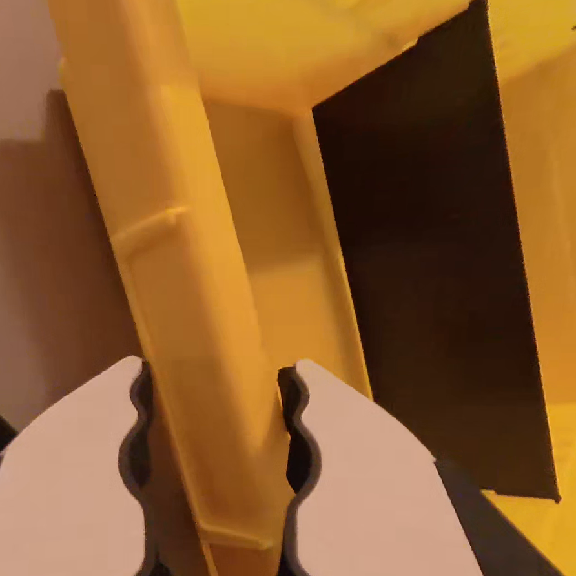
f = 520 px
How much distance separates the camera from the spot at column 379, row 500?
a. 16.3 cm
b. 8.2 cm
b.
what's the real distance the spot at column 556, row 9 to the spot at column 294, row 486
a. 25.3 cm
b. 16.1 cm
a.
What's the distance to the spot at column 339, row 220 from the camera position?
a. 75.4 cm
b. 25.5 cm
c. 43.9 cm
b.
